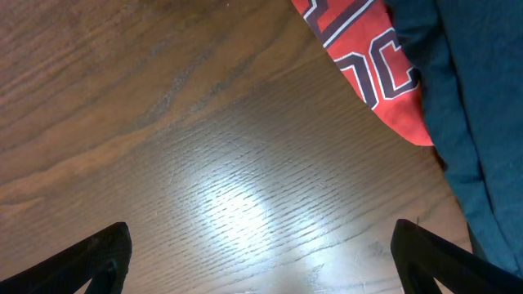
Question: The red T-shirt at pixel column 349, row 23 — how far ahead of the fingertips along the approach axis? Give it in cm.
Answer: 12.5

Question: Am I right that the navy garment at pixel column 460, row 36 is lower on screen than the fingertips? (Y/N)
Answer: N

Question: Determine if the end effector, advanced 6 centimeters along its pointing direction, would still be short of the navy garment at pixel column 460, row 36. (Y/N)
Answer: Y

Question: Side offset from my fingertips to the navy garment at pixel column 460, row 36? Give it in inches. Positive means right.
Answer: +4.7

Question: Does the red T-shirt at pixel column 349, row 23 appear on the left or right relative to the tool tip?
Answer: right

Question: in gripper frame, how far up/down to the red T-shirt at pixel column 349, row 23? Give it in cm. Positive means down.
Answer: -7.3

